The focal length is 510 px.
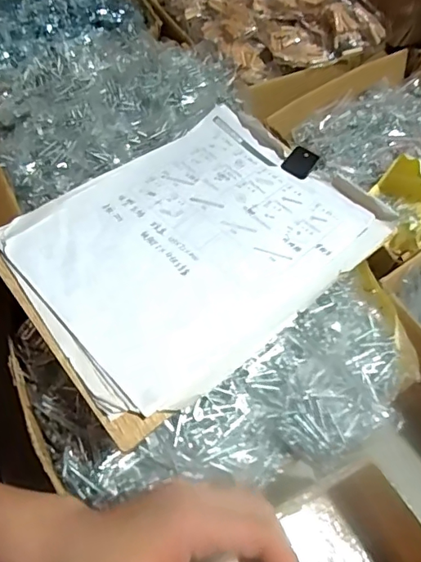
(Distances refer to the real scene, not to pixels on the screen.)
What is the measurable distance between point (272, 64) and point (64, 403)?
529mm

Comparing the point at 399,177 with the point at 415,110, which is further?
the point at 415,110

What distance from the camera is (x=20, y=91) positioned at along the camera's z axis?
58.4 centimetres

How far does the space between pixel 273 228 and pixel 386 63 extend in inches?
16.72

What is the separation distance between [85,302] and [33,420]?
11.1cm

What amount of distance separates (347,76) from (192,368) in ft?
1.708

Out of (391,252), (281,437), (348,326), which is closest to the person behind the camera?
(281,437)

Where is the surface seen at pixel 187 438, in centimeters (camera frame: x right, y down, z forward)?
(-1.9, 12.0, 41.4)

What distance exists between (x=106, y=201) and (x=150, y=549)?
29.1cm

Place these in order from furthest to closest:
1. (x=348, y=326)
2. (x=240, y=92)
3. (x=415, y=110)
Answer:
(x=415, y=110), (x=240, y=92), (x=348, y=326)

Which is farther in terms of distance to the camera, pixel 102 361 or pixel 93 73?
pixel 93 73

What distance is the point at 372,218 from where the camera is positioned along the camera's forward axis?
48.6 cm

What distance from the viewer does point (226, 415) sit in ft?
1.385

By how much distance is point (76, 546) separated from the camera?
0.316 metres

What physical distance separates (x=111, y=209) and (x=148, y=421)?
20.1 cm

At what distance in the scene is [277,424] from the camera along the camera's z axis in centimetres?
44.2

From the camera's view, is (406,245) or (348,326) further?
(406,245)

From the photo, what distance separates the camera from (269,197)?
0.501m

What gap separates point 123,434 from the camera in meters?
0.370

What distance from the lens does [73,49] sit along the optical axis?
0.614 meters

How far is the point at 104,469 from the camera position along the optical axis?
0.414 m

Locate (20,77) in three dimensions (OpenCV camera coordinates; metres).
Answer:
(-0.236, -0.253, 0.584)

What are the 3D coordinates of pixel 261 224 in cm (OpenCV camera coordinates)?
(4.7, -5.5, 48.2)
